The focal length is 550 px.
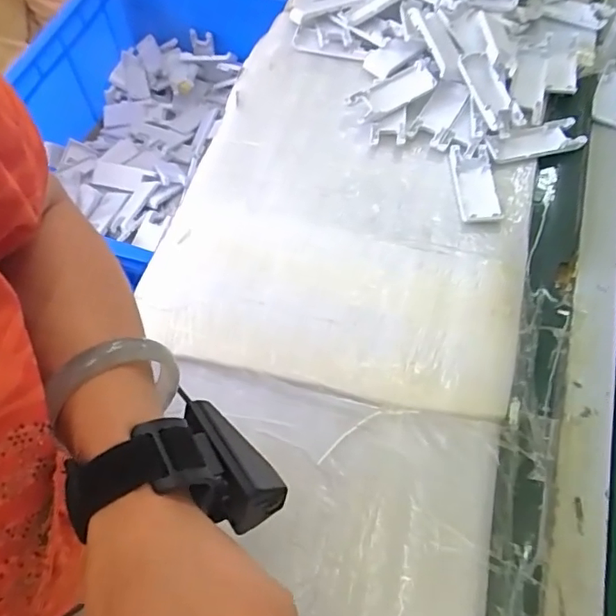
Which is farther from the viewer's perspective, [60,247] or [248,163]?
[248,163]

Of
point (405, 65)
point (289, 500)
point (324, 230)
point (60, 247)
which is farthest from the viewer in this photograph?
point (405, 65)

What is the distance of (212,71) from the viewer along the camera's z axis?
1001 millimetres

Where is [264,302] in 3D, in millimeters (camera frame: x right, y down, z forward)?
(-41, -5, 512)

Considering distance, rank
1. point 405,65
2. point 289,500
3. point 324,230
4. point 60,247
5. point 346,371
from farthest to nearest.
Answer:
point 405,65 > point 324,230 > point 346,371 > point 289,500 > point 60,247

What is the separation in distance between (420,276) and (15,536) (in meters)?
0.399

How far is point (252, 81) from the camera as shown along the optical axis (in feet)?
2.201

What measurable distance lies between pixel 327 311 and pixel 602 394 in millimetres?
253

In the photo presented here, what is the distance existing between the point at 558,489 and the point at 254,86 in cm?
54.5

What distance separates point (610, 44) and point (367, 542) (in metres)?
0.656

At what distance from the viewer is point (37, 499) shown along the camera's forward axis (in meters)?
0.231

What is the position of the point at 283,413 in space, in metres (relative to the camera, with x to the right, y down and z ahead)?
(-0.021, 0.090, 0.469)

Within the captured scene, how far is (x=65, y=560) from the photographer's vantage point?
1.130ft

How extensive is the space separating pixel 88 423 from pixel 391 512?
0.264 meters

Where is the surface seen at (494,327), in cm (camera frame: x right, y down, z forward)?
(17.1, 1.8, 50.2)

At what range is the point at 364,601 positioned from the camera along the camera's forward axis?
40.2 cm

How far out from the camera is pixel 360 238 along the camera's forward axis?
55.2 cm

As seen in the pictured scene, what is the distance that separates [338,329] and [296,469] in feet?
0.427

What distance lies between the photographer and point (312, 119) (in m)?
0.646

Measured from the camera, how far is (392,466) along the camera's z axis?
1.477 ft

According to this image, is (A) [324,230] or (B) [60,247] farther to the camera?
(A) [324,230]

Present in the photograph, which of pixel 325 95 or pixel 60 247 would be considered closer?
pixel 60 247

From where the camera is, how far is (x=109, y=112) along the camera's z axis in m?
0.982
